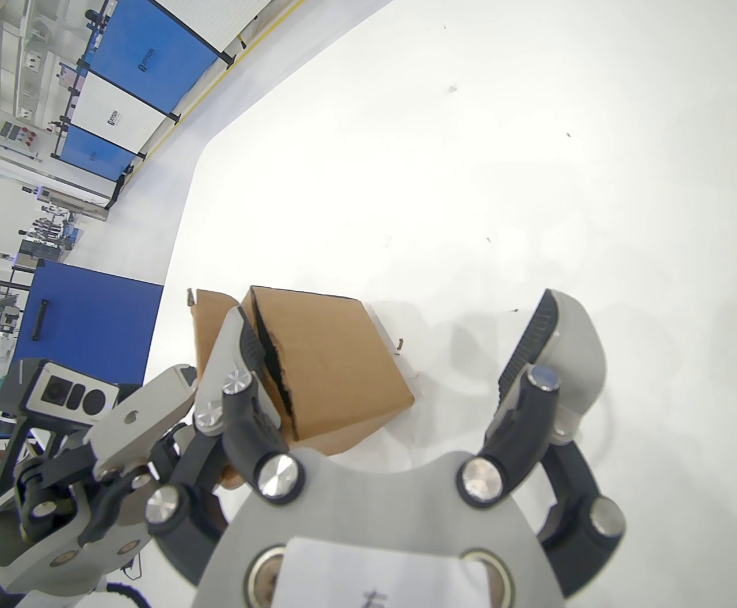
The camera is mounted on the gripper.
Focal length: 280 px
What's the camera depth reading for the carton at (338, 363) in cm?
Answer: roughly 14.2 cm
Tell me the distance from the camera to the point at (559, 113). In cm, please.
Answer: roughly 17.0 cm
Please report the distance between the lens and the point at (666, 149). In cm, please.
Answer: roughly 13.5 cm
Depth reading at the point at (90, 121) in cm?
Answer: roughly 321.0 cm
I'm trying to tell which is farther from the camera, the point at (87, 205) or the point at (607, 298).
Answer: the point at (87, 205)
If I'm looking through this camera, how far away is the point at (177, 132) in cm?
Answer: roughly 336.0 cm
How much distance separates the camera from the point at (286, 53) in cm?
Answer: roughly 209.0 cm
